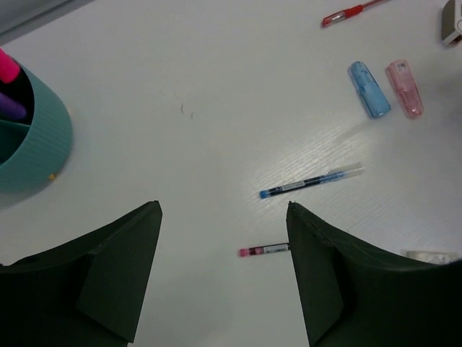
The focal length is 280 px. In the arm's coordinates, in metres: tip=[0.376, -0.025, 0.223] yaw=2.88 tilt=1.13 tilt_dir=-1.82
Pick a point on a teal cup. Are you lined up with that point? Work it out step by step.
Teal cup: pixel (43, 144)
Spot straight below the gripper: (231, 231)
Offset right in the picture ≈ -0.197 m
Offset up in the picture ≈ 0.087 m
Picture right, in the arm's axes = (cos(yaw), sin(yaw)) = (cos(2.88), sin(2.88)) = (-0.966, 0.259)
Picture up, in the arm's axes = (-sin(yaw), cos(yaw)) = (-0.259, -0.966)
Move = offset right × picture right + offset up × picture up = -0.197 × (-0.966, 0.259) + 0.087 × (-0.259, -0.966) = (0.168, -0.135) m
Target = tip + move = (0.376, -0.025) + (0.168, -0.135) = (0.544, -0.160) m
Length of the move = √(0.168² + (-0.135)²) = 0.216 m
Lined up (within 0.02 m)? 0.216 ≥ 0.02, so no
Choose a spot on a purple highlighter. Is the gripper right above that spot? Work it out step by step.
Purple highlighter: pixel (11, 108)
Spot straight below the gripper: (231, 231)
Offset right in the picture ≈ -0.204 m
Offset up in the picture ≈ 0.107 m
Picture right, in the arm's axes = (cos(yaw), sin(yaw)) = (cos(2.88), sin(2.88)) = (-0.966, 0.259)
Picture up, in the arm's axes = (-sin(yaw), cos(yaw)) = (-0.259, -0.966)
Move = offset right × picture right + offset up × picture up = -0.204 × (-0.966, 0.259) + 0.107 × (-0.259, -0.966) = (0.169, -0.156) m
Target = tip + move = (0.376, -0.025) + (0.169, -0.156) = (0.545, -0.181) m
Length of the move = √(0.169² + (-0.156)²) = 0.230 m
Lined up (within 0.02 m)? 0.230 ≥ 0.02, so no
